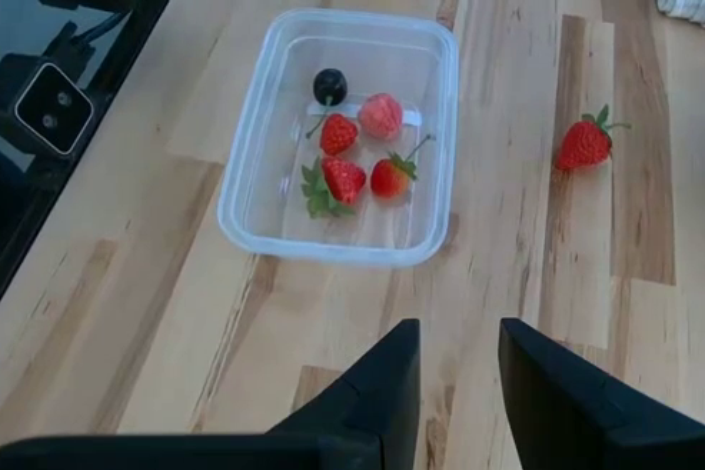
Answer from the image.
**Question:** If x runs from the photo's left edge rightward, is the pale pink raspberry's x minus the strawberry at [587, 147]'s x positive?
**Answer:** no

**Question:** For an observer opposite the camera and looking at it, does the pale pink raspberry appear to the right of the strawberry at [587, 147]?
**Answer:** yes

